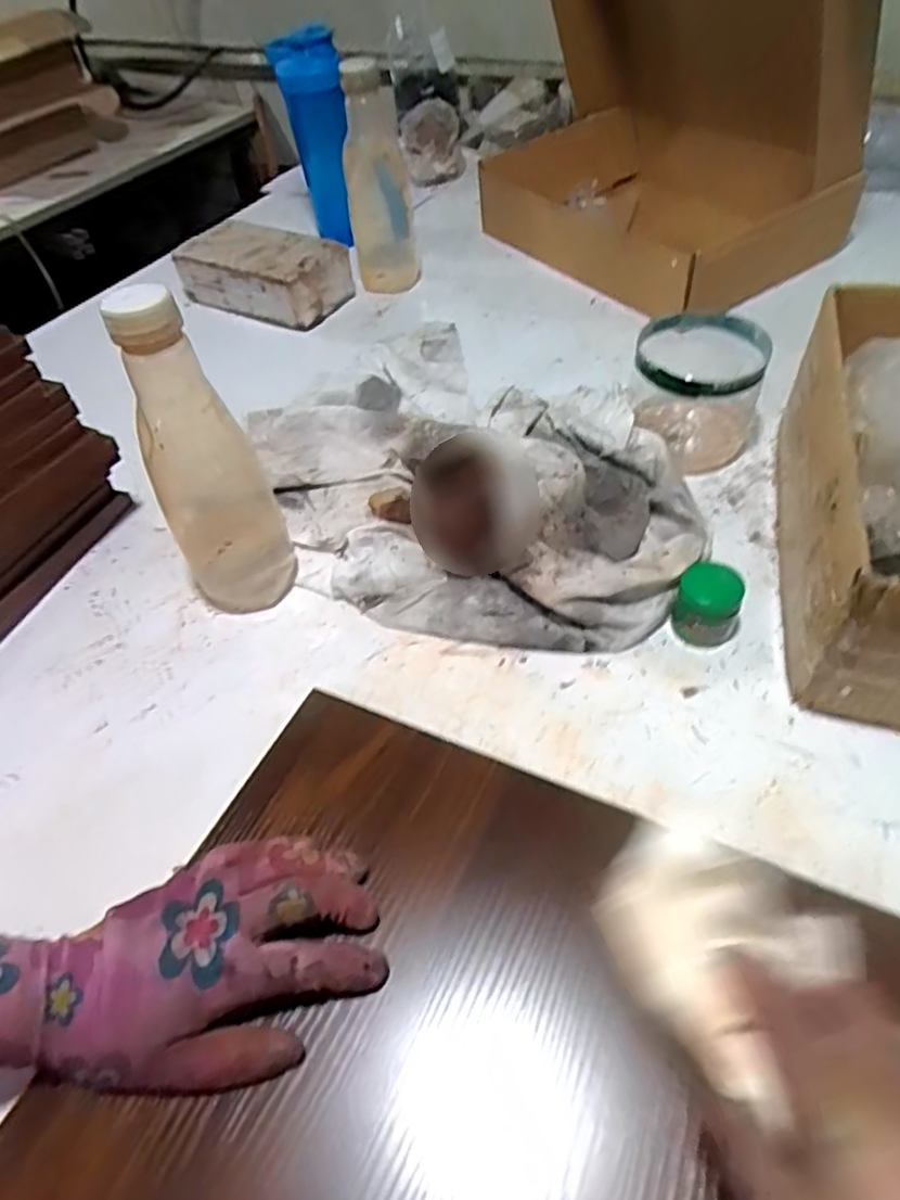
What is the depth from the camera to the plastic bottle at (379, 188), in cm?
74.3
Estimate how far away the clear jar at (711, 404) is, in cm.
57.6
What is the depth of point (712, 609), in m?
0.447
